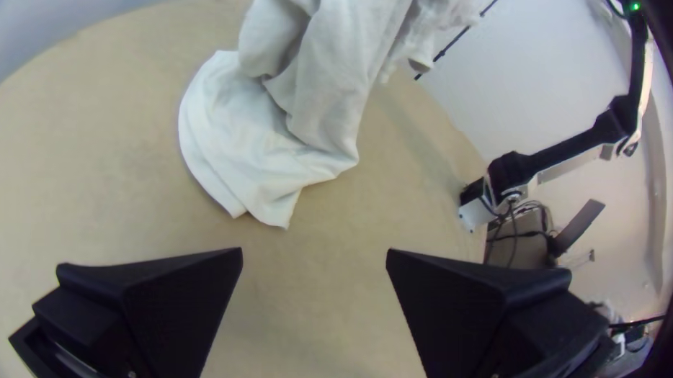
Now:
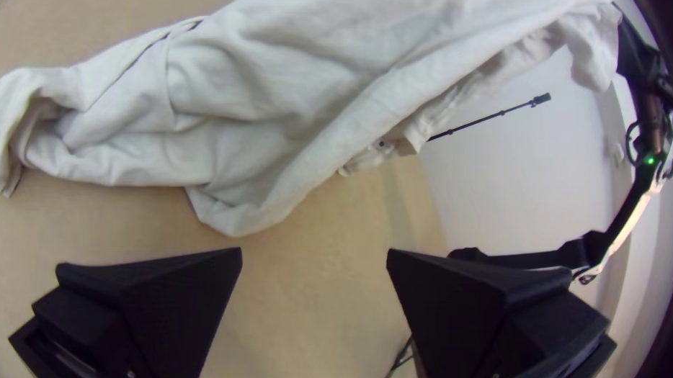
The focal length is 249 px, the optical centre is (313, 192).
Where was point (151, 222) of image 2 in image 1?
[162, 249]
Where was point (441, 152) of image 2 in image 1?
[443, 75]
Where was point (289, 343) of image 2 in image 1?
[348, 319]
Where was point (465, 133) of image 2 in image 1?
[458, 48]
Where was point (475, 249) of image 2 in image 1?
[514, 153]
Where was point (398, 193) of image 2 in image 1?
[411, 126]
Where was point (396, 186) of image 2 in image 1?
[407, 120]
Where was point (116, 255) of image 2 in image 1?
hidden
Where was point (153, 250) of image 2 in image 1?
hidden
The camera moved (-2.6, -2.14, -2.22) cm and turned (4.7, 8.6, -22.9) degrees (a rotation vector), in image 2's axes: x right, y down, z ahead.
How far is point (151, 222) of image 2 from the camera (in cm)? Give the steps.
Same point in image 1: (162, 249)
Lens distortion: too large to triangulate
Estimated depth ≈ 16.9 cm
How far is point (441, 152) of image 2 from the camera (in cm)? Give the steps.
Same point in image 1: (443, 75)
Lens distortion: too large to triangulate
Estimated depth ≈ 116.9 cm
